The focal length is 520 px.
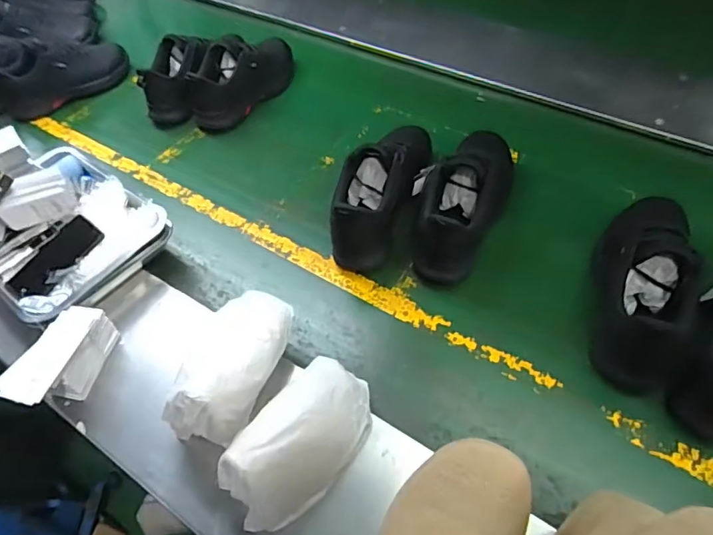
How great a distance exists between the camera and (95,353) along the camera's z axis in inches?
29.26

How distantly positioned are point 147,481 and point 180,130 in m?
0.763

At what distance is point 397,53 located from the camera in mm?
1260

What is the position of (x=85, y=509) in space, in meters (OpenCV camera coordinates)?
(-0.627, 0.560, 1.200)

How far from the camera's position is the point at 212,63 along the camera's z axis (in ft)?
3.593

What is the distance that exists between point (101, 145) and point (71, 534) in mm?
840

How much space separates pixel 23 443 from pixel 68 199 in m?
0.920

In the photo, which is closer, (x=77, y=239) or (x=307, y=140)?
(x=77, y=239)

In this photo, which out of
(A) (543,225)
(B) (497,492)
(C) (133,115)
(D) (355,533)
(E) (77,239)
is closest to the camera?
(B) (497,492)

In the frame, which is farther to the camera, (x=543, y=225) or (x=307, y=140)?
(x=307, y=140)

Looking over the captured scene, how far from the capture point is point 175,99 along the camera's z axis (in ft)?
3.524

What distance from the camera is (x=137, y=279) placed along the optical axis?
2.873 ft

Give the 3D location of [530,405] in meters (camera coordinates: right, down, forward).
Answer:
(0.241, 0.191, 0.719)

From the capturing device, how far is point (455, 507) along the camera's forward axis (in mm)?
411

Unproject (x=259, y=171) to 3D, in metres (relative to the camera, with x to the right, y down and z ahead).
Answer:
(-0.207, -0.204, 1.106)

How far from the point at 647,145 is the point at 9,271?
116.9 cm

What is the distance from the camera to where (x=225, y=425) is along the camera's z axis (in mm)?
627

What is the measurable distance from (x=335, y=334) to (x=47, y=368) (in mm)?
388

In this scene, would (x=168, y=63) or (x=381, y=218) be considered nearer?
(x=381, y=218)

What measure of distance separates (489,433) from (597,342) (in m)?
0.198

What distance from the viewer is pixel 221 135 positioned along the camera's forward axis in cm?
113.0

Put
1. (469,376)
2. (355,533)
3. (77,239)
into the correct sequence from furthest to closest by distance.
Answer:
(77,239) → (469,376) → (355,533)

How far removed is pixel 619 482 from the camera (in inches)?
25.94
